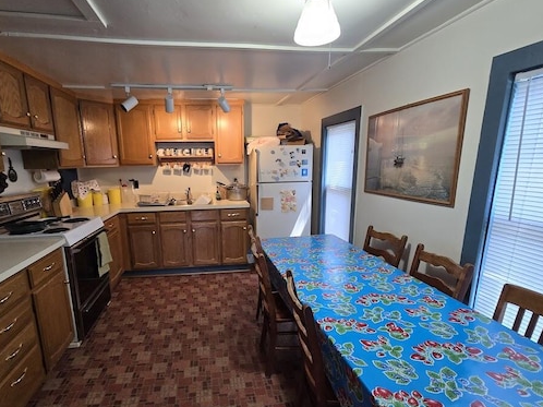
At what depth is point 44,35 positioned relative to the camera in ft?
5.65

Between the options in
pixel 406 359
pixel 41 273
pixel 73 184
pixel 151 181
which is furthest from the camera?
pixel 151 181

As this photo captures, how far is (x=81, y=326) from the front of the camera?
212 cm

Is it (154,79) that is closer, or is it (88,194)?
(154,79)

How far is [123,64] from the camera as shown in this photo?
235cm

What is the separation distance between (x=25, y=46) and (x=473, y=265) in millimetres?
3251

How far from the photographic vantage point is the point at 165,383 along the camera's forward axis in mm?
1777

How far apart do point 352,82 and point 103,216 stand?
2990mm

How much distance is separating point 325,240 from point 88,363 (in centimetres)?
218

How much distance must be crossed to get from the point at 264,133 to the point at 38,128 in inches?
110

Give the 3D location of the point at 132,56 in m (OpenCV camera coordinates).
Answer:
(-1.10, -1.15, 2.17)

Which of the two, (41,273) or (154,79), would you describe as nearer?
(41,273)

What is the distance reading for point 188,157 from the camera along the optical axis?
396 centimetres

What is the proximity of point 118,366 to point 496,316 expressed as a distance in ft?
7.71

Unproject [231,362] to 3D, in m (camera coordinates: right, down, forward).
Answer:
(-0.31, 1.20, 2.01)

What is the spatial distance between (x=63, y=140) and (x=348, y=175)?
3.12m

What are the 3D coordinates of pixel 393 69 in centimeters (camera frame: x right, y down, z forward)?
(97, -109, 249)

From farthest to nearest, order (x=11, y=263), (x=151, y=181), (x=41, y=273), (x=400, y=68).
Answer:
1. (x=151, y=181)
2. (x=400, y=68)
3. (x=41, y=273)
4. (x=11, y=263)

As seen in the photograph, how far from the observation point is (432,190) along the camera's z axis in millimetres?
2115

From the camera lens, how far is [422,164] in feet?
7.20

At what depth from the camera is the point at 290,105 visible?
4.39 meters

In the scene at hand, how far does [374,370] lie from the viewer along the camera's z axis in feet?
3.19

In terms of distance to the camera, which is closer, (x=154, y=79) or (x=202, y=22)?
(x=202, y=22)
